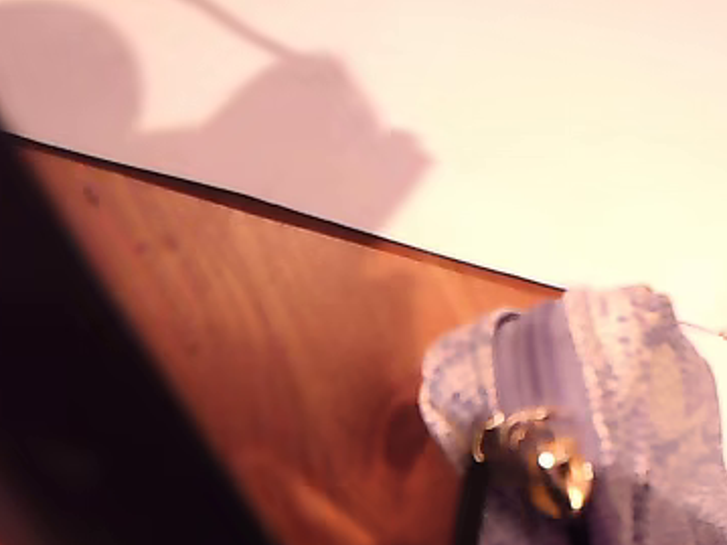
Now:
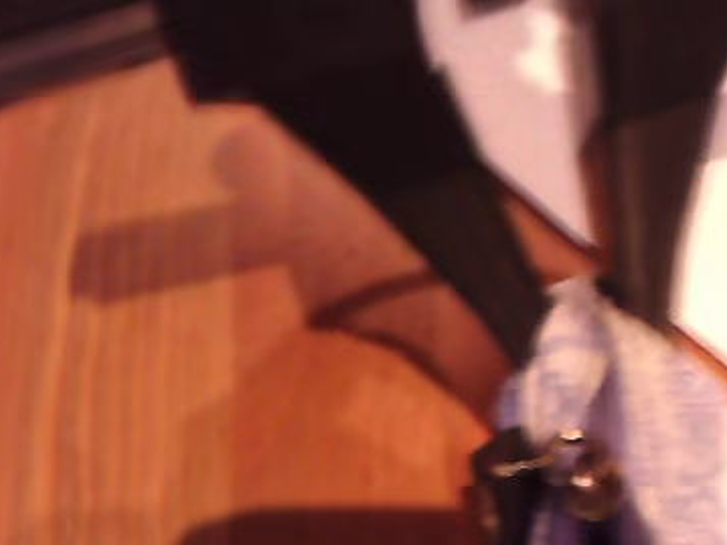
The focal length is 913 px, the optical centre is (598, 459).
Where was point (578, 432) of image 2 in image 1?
moved
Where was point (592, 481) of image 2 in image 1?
moved
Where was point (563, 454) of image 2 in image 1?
moved
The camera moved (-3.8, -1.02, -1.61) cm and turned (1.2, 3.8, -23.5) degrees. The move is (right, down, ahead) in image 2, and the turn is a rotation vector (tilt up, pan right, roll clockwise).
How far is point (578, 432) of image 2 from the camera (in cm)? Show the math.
Same point in image 1: it moved, so can't triangulate
Depth by eye ≈ 12.8 cm
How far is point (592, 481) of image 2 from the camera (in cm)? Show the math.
Same point in image 1: it moved, so can't triangulate
Depth by eye ≈ 12.2 cm
